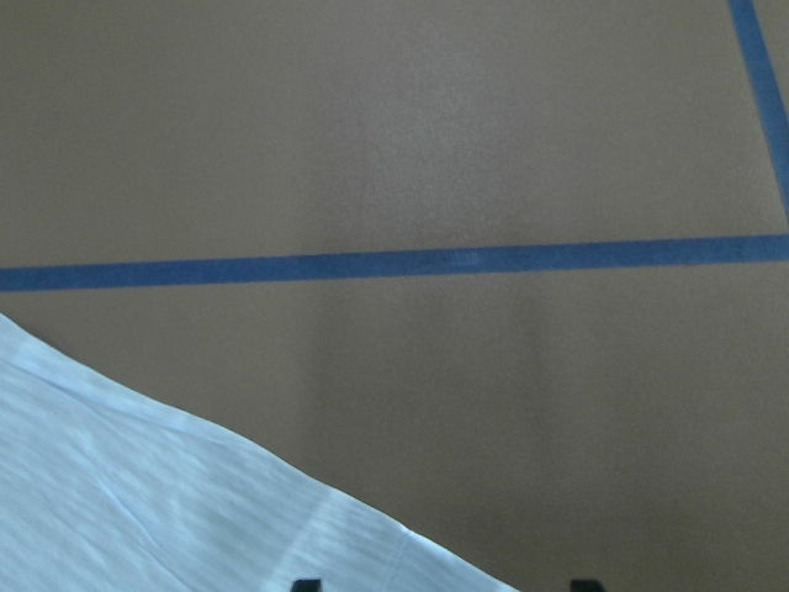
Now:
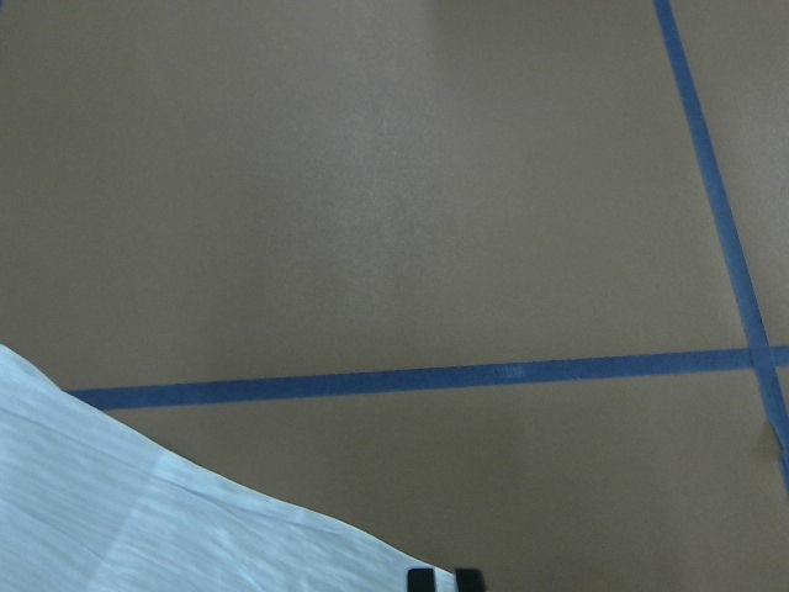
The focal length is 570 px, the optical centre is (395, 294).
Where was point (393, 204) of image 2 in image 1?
[335, 65]
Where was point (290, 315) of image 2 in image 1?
[198, 189]
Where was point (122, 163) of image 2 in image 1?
[36, 30]
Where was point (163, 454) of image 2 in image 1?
[27, 341]
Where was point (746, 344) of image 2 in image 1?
[787, 230]
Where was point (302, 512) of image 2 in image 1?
[183, 416]
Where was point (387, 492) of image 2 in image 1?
[291, 398]
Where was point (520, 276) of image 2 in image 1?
[485, 146]
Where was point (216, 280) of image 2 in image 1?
[118, 151]
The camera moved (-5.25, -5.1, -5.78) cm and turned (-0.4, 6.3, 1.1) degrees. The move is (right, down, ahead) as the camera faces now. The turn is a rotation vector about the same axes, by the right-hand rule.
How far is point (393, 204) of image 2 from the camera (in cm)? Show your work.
Match in image 1: (335, 65)
Lens distortion: small
Corrected for the turn = (335, 65) rotated by (0.4, -6.3, -1.1) degrees = (266, 58)
Shift in y = 58 - 204 = -146 px
Pixels from centre = 58 - 294 = -236 px
Depth = (focal length * move down - pixels from centre * move ahead) / shift = (570 * (-5.1) - (-236) * (-5.78)) / (-146) = (-2907 - 1364.08) / (-146) = -4271.08 / (-146) = 29.3 cm
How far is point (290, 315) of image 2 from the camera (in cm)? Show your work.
Match in image 1: (198, 189)
Lens distortion: small
Corrected for the turn = (198, 189) rotated by (0.4, -6.3, -1.1) degrees = (122, 185)
Shift in x = 122 - 290 = -168 px
Pixels from centre = 122 - 395 = -273 px
Depth = (focal length * move right - pixels from centre * move ahead) / shift = (570 * (-5.25) - (-273) * (-5.78)) / (-168) = (-2992.5 - 1577.94) / (-168) = -4570.44 / (-168) = 27.2 cm
